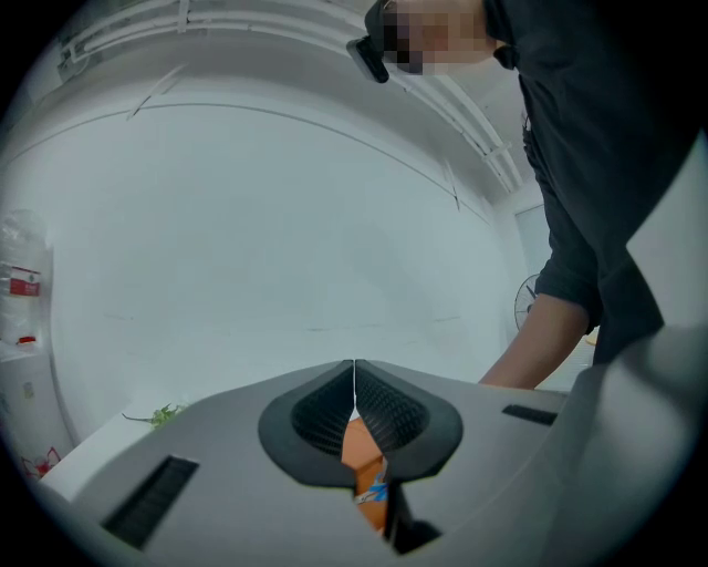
How far is the point at (278,357) from me, looking through this camera?
approximately 0.517 metres

Estimate the true distance between the point at (505,261) and the point at (205,347).
approximately 2.832 metres

How far from the camera would you say the point at (505,223) is?
approximately 1.752 metres

